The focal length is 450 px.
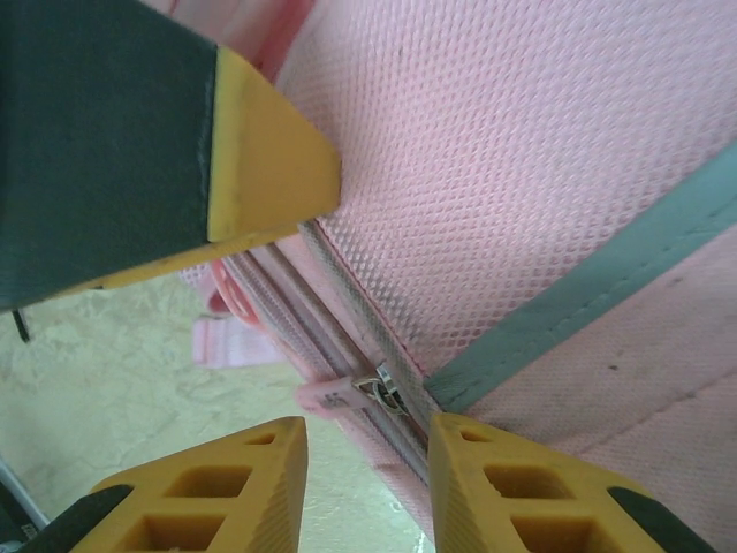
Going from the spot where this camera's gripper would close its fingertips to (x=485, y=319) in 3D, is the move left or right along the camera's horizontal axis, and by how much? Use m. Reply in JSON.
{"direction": "right", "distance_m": 0.025}

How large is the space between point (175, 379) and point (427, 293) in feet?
0.655

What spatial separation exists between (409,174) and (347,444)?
5.19 inches

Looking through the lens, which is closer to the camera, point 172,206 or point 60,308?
point 172,206

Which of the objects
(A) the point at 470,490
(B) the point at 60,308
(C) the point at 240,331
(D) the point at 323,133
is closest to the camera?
(A) the point at 470,490

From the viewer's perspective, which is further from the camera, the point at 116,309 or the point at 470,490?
the point at 116,309

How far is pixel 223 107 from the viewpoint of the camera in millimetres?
77

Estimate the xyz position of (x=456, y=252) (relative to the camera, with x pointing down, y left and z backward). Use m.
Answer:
(-0.004, -0.019, -0.097)

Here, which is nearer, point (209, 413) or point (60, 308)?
point (209, 413)

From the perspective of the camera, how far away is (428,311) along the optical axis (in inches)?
4.07

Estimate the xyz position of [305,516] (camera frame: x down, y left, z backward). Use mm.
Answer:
(106, 26, -197)

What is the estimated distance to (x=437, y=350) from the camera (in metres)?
0.104

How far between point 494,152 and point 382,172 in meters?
0.025

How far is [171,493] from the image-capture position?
2.55 inches

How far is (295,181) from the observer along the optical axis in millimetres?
93

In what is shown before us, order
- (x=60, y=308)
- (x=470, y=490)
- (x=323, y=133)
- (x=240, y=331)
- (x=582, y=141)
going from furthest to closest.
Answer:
(x=60, y=308), (x=240, y=331), (x=323, y=133), (x=582, y=141), (x=470, y=490)

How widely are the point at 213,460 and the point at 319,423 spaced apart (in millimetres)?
132

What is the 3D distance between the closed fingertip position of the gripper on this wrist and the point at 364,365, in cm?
2.5

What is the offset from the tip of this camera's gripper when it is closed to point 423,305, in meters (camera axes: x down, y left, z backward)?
(-0.027, -0.012, -0.010)

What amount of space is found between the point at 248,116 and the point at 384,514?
0.160 meters

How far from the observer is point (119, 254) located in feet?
0.232

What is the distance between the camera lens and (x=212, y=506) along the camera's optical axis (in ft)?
0.198

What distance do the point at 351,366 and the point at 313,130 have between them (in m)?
0.060

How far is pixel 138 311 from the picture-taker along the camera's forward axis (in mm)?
278

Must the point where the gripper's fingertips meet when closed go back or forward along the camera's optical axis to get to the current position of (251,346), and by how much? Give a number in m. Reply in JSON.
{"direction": "forward", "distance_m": 0.131}

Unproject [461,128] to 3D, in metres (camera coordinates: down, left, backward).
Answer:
(-0.030, -0.019, -0.092)

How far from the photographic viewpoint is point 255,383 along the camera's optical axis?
22.2cm
